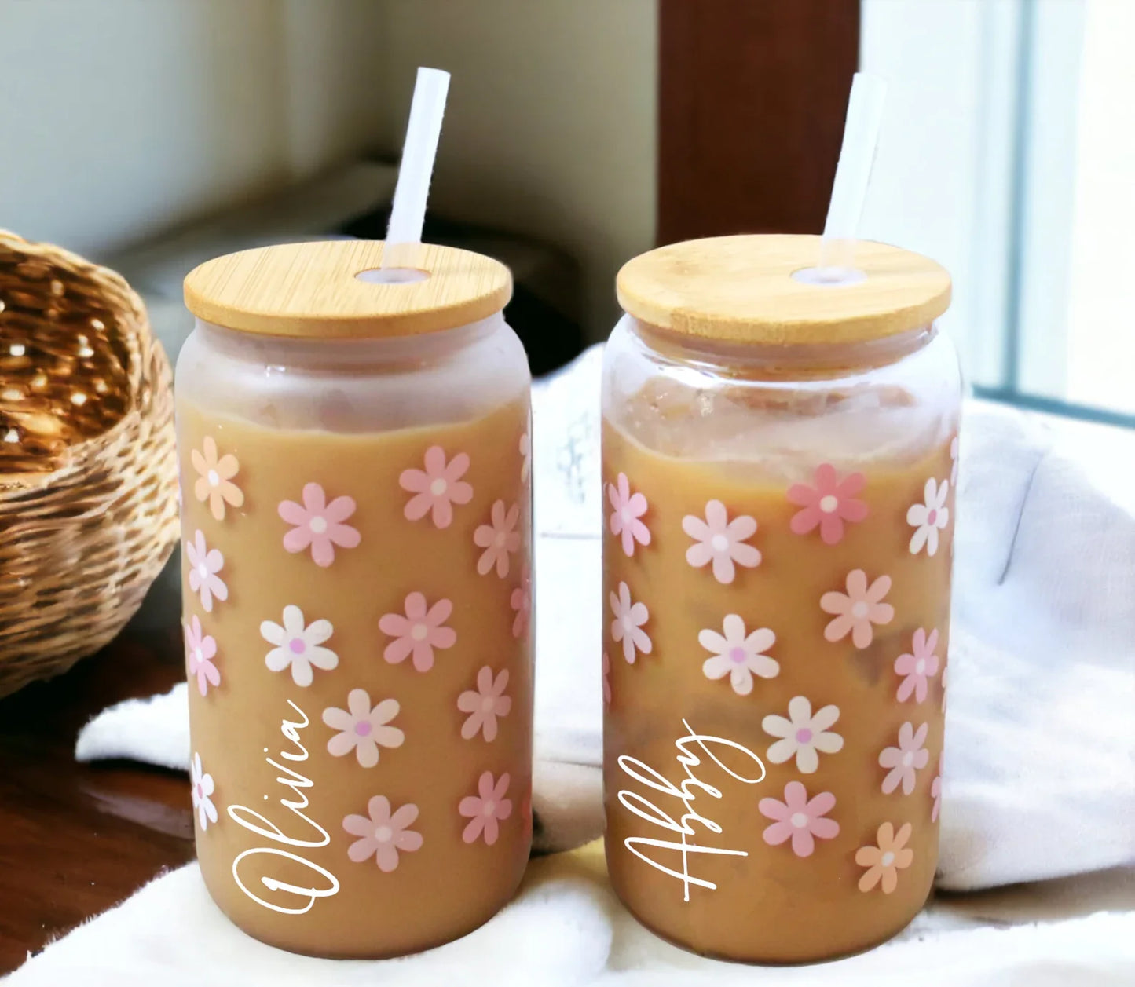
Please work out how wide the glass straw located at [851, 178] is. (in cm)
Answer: 0.7 cm.
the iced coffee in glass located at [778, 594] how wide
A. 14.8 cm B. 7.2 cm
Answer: B
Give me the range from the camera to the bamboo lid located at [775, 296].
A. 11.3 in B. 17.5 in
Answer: B
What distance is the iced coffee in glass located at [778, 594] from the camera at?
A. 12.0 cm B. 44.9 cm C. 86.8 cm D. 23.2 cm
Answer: B
